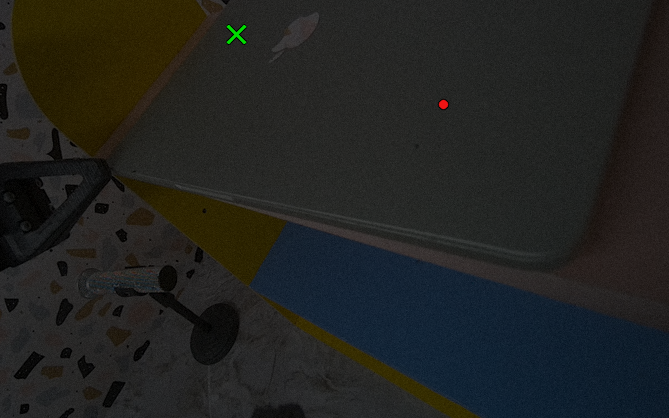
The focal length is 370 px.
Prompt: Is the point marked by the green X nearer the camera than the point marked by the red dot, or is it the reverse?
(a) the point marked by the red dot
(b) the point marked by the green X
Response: (a) the point marked by the red dot

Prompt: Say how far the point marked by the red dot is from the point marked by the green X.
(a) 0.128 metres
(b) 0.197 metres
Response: (b) 0.197 metres

